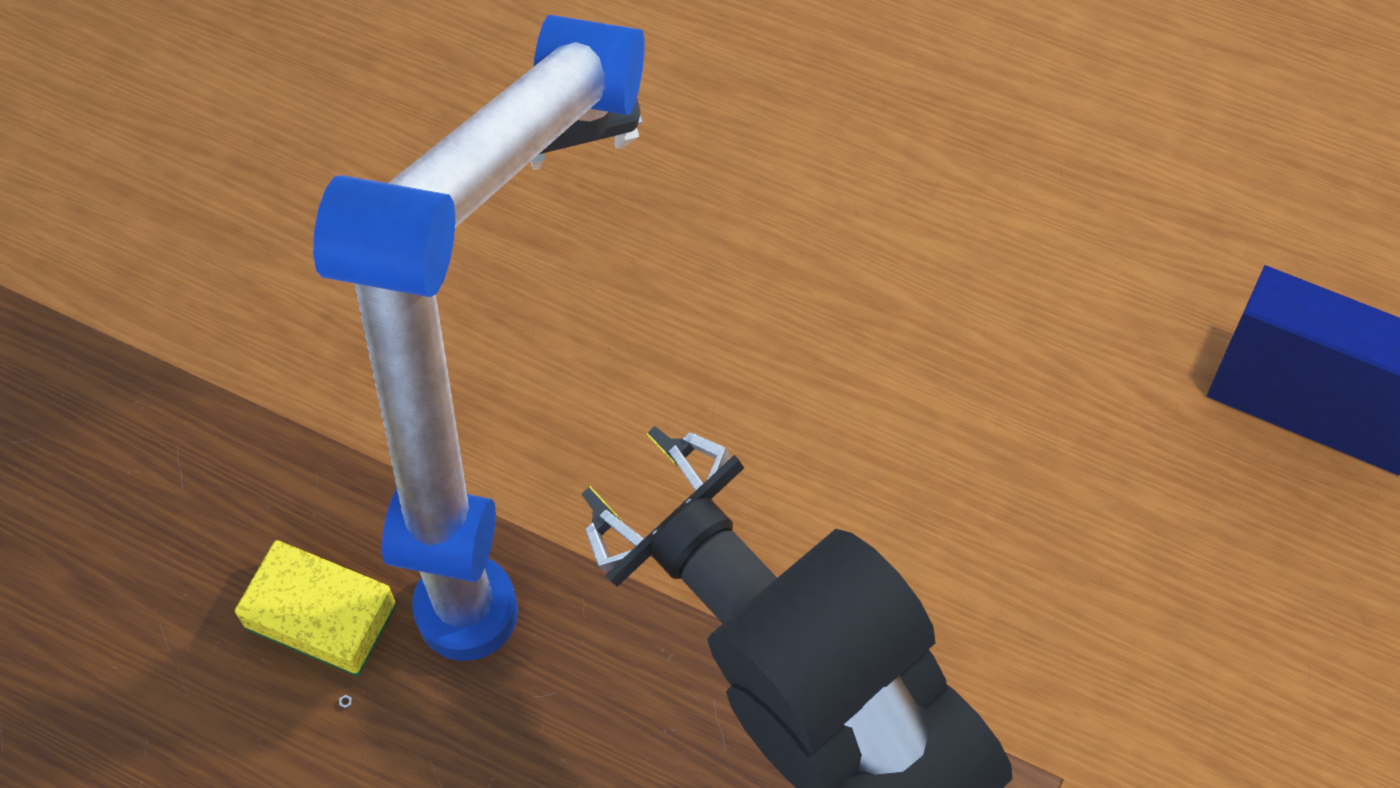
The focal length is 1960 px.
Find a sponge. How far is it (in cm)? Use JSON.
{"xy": [316, 607], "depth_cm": 162.3}
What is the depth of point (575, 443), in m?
2.562
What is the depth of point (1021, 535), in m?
2.488
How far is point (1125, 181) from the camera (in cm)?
273.2
